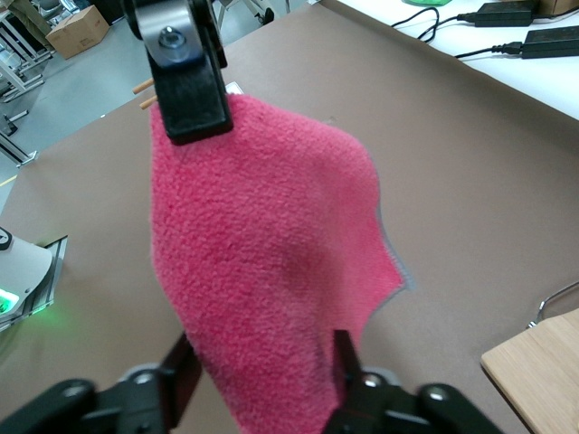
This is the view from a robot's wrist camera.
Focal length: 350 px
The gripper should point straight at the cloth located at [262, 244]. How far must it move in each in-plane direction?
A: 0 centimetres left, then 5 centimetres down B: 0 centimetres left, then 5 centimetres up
B: 0 centimetres left, then 5 centimetres up
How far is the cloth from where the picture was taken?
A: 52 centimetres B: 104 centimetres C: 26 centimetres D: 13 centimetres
D: 13 centimetres
